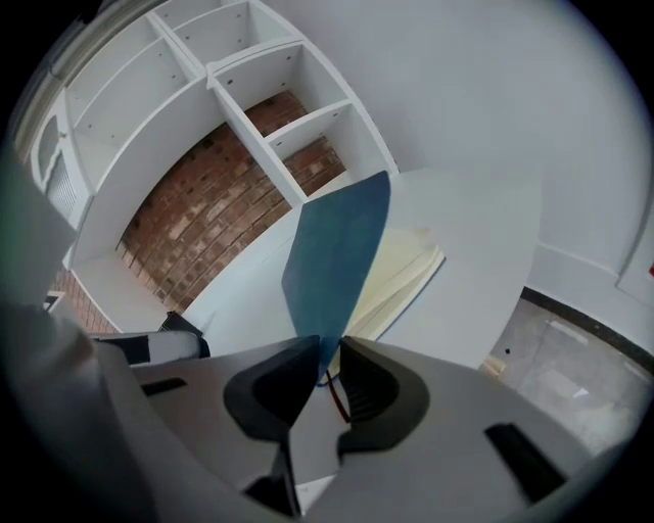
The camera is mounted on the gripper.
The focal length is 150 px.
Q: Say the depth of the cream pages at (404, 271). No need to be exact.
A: 15 centimetres
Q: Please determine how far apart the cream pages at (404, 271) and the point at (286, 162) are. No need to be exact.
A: 63 centimetres
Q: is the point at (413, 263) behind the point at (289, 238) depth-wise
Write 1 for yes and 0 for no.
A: 0
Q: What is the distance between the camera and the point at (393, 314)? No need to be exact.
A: 12 centimetres
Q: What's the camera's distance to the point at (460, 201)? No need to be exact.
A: 17 centimetres
